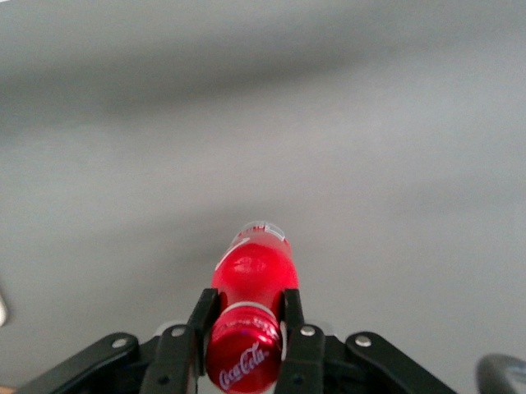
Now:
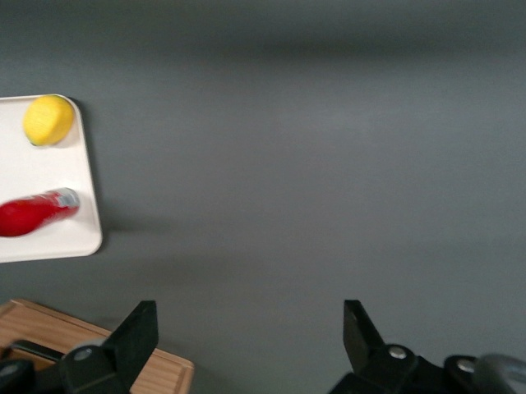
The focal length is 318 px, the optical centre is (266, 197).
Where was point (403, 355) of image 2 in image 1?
on the gripper
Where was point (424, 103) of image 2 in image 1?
[281, 132]
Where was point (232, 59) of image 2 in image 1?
[81, 127]
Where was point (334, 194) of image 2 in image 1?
[212, 235]
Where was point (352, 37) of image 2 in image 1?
[192, 82]
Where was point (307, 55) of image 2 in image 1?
[152, 109]
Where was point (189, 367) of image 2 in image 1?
out of view
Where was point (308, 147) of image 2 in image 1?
[175, 195]
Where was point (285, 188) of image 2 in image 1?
[163, 238]
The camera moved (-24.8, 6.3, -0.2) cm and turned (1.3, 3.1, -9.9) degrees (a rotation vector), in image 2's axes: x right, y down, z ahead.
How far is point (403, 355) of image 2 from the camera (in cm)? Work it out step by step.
In image 1: it moves with the camera, so can't triangulate
Depth ≈ 9.1 cm
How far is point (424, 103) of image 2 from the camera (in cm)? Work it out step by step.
In image 1: (281, 132)
Lens distortion: small
Corrected for the turn = (281, 132) rotated by (-1.3, -3.1, 9.9) degrees = (274, 142)
Disparity in x = 274 - 424 = -150 px
Pixels from centre = 274 - 266 = 8 px
Depth = (focal length × move right - pixels from centre × move ahead) / disparity = (318 × (-24.8) - 8 × (-0.2)) / (-150) = (-7886.4 - (-1.6)) / (-150) = -7884.8 / (-150) = 52.6 cm
